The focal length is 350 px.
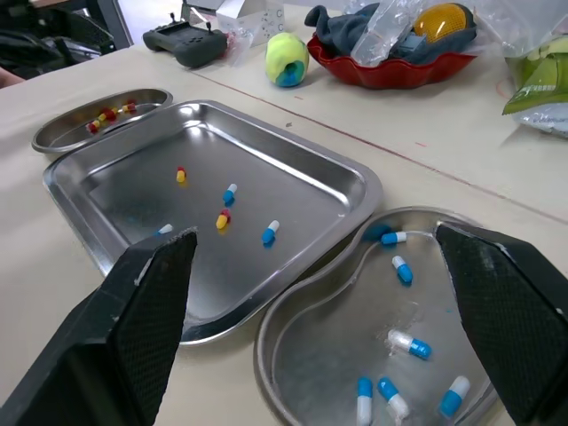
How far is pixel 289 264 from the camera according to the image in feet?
0.761

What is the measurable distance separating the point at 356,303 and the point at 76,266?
0.719 ft

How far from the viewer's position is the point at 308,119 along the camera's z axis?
41.8cm

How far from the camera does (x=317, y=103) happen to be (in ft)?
1.457

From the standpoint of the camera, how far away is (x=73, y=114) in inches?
18.49

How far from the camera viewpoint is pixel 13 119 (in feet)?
1.708

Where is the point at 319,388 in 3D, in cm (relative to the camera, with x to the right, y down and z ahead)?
(1.8, 9.2, 18.3)

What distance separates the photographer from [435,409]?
169mm

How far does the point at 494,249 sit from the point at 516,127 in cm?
35.3

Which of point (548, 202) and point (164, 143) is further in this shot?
point (164, 143)

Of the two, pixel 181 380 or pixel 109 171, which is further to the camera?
pixel 109 171

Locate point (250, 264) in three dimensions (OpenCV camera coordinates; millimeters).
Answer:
(-26, 37, 260)

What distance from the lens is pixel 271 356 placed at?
19.4 centimetres

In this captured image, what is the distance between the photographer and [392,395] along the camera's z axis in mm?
175

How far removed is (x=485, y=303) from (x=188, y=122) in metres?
0.425

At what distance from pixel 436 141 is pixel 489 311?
30.9 cm

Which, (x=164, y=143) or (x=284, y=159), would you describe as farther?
(x=164, y=143)
